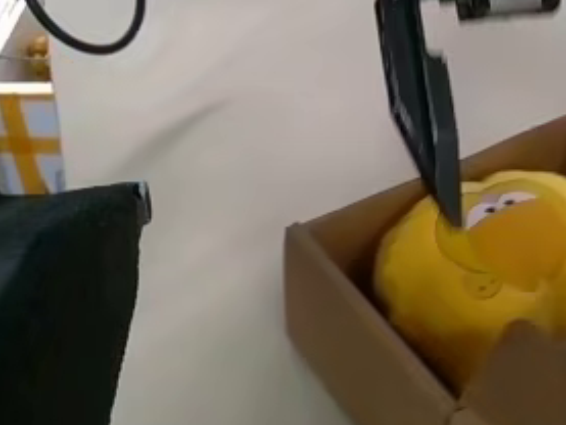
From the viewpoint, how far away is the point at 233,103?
1.399 ft

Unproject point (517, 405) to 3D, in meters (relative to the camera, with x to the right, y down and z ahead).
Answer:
(0.056, 0.046, 0.190)

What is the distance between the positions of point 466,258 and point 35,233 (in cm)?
19.1

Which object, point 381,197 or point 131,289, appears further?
point 381,197

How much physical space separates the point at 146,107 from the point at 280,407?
0.666 ft

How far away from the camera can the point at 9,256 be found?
7.4cm

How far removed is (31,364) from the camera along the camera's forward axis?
0.232ft

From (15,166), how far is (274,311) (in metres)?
1.106

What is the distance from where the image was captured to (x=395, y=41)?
0.239 meters

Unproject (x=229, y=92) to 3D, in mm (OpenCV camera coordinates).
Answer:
(-28, -64, 433)

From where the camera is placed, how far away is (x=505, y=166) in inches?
11.69

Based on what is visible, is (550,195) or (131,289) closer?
(131,289)

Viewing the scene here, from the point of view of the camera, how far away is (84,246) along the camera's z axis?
0.276ft

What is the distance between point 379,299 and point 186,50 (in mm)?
245

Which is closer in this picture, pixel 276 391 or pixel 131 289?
pixel 131 289

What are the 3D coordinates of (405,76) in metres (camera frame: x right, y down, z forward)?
(0.037, -0.041, 0.240)

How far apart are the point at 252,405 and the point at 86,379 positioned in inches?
7.95

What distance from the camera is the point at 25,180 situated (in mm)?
1348

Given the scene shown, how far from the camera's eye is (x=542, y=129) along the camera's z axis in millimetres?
301

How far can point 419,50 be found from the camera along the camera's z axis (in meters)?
0.238

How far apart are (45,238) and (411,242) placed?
0.633 feet
